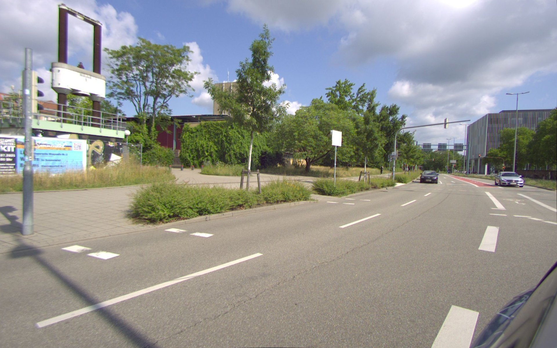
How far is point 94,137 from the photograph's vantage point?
50.9 ft

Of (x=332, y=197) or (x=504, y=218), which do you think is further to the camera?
(x=332, y=197)

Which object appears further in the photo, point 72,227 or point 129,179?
point 129,179

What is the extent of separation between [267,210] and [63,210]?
5730mm

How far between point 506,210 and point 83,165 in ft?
59.6

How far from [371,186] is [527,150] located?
78.2 m

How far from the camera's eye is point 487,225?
7800mm

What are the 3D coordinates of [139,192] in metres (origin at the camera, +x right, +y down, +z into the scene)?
(-3.34, 0.51, 7.12)

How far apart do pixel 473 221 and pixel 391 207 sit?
308 cm

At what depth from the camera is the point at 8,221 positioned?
6375 millimetres

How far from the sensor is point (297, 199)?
1205cm

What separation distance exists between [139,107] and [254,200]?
124 ft

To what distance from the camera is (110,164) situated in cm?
1439

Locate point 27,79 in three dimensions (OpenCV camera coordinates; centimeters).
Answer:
(-476, -168, 554)

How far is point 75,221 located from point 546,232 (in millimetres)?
11312

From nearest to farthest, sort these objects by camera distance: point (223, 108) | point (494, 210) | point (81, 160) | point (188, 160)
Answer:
point (223, 108)
point (494, 210)
point (81, 160)
point (188, 160)

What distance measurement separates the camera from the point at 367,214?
934cm

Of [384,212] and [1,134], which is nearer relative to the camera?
[384,212]

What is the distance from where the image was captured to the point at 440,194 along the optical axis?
17.4 metres

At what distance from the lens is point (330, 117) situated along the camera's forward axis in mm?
28740

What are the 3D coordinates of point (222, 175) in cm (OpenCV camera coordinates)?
(-430, 38, 2348)

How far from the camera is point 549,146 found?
211ft

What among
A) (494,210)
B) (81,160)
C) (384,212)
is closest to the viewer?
(384,212)
